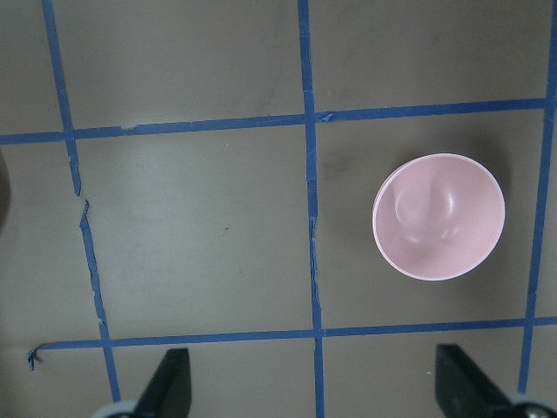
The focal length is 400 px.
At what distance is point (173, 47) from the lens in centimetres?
38.2

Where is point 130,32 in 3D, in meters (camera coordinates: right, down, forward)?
(-0.141, -0.167, 0.380)

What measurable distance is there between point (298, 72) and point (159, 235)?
0.716ft

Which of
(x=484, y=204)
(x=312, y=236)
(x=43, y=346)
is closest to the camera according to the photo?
(x=484, y=204)

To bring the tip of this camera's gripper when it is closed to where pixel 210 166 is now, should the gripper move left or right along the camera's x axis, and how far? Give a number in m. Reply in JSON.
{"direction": "left", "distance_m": 0.083}

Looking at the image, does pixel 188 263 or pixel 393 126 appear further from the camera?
pixel 188 263

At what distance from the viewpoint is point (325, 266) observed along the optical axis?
0.434 metres

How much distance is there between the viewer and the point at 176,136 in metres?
0.402

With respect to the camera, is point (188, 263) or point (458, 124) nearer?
point (458, 124)

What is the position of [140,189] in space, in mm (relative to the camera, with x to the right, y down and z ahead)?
(-143, -22, 416)

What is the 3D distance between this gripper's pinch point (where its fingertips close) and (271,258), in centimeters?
27.3

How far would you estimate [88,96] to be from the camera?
39.4cm

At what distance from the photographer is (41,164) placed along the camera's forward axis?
41.1 centimetres

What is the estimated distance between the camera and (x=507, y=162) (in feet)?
1.327

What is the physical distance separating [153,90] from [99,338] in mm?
283

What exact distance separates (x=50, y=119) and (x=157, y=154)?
0.359ft

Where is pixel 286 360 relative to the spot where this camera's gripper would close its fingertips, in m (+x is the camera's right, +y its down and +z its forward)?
(-0.004, 0.113, 0.302)

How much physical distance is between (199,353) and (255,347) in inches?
2.54

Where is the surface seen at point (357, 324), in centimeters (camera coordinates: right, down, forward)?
(8.6, 12.7, 45.0)

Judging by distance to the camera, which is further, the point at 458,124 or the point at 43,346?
the point at 43,346

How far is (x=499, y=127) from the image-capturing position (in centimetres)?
39.6

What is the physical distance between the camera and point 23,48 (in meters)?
0.385

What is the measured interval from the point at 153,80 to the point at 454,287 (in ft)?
1.242

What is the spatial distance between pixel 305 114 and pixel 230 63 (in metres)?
0.086

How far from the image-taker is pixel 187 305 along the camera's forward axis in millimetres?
447

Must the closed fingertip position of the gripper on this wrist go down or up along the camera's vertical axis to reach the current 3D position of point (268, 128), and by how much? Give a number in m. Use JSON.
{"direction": "up", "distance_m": 0.139}

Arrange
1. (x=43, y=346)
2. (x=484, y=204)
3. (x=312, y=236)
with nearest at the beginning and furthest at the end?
(x=484, y=204), (x=312, y=236), (x=43, y=346)
